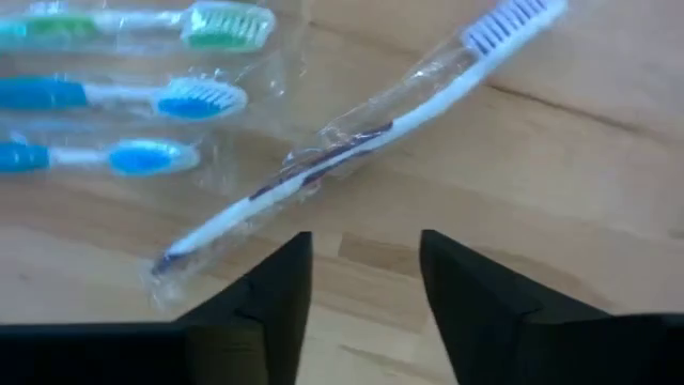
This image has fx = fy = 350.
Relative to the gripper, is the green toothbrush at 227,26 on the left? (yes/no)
Yes.
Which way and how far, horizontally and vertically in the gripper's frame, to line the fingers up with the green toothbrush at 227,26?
You'd move 5.1 cm to the left and 6.7 cm up.
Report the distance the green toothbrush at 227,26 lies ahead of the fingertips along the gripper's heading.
Something like 4.1 cm.
